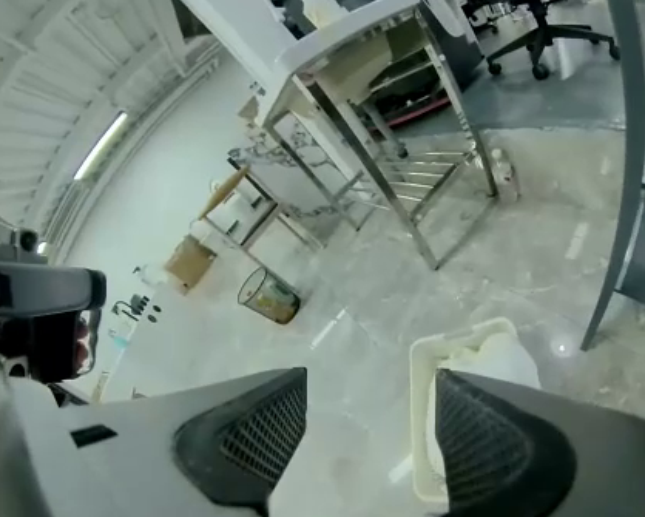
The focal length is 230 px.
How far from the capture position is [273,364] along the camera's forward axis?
1.143 meters

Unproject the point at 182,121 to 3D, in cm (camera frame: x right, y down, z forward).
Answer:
(-260.5, -243.2, 366.1)

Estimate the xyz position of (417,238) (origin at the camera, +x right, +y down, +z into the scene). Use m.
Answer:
(0.309, -0.066, 0.715)

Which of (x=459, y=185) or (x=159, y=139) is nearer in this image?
(x=459, y=185)

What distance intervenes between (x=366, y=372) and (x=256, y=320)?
1035 mm

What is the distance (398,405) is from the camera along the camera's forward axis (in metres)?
0.595

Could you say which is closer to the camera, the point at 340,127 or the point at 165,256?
the point at 340,127

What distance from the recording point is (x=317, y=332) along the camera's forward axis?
1064mm

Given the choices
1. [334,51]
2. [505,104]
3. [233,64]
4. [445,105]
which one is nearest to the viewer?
[334,51]

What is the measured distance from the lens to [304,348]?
3.483 ft

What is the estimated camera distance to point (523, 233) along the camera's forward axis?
1.983 ft

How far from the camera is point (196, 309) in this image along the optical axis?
2845 millimetres

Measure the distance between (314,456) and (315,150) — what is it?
1593mm

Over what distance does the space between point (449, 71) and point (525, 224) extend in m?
0.577

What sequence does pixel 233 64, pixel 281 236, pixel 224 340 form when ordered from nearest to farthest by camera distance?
pixel 224 340 → pixel 281 236 → pixel 233 64

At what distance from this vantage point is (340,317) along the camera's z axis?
101.8cm

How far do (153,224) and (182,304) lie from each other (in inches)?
89.93

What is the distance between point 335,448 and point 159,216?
4798 millimetres

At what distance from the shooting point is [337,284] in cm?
118.5

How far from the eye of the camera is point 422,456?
388 mm

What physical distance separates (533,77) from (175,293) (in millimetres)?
3711

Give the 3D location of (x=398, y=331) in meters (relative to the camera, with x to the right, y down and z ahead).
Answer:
(0.260, 0.255, 0.757)

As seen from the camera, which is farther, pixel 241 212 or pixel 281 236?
pixel 241 212
